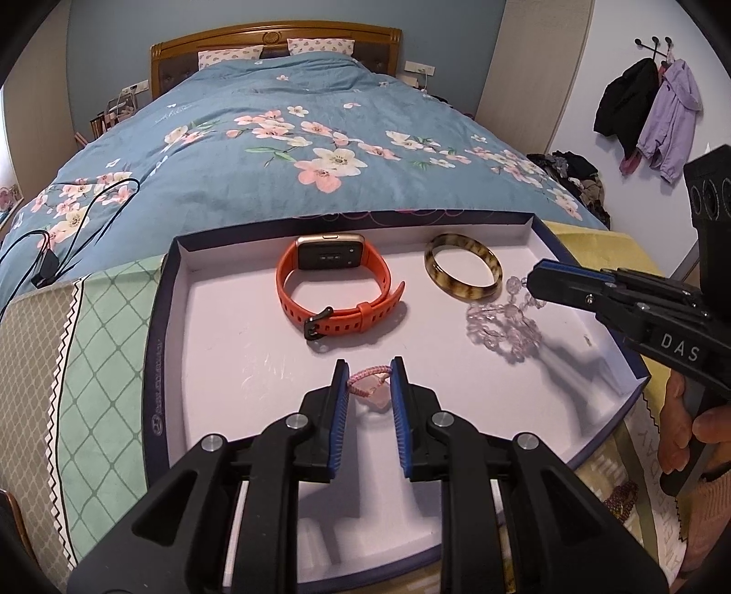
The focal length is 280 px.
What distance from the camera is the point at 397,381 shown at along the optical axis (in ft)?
0.341

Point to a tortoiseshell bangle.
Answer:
(462, 273)

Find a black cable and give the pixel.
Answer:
(47, 267)

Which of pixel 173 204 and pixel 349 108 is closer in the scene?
pixel 173 204

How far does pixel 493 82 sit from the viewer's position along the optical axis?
170.7 centimetres

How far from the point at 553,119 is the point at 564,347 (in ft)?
6.655

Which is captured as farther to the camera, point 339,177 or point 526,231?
point 339,177

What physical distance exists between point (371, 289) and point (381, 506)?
0.125m

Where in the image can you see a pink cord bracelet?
[367,382]

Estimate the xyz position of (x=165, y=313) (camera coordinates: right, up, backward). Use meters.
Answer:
(-0.106, -0.010, -0.119)

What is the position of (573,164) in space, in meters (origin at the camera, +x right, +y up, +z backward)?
(1.178, 0.747, -1.165)

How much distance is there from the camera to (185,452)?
0.095 m

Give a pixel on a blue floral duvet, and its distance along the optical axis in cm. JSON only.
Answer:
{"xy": [297, 151], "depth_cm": 40.8}

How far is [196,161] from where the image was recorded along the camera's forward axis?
352 mm

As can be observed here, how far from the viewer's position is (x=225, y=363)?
0.430 ft

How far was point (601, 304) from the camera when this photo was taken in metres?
0.101

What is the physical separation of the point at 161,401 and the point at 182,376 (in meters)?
0.030

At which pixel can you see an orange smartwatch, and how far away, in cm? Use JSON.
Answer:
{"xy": [336, 293], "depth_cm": 17.1}

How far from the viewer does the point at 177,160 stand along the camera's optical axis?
1.189ft

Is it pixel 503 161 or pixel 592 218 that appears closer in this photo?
pixel 592 218

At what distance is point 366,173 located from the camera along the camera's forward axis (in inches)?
16.58

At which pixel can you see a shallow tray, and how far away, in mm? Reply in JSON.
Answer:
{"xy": [158, 329], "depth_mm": 109}

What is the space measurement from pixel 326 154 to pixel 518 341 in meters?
0.416
